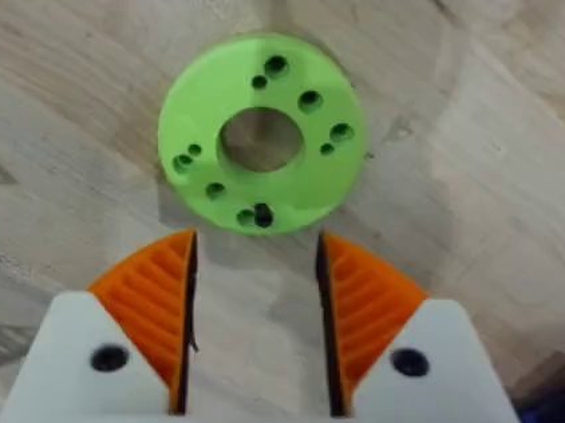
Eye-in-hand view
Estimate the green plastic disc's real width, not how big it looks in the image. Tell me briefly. Somewhere near 9.0 centimetres.
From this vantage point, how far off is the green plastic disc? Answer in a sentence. The depth is 19.7 centimetres.
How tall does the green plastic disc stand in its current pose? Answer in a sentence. It's 2.2 centimetres tall.
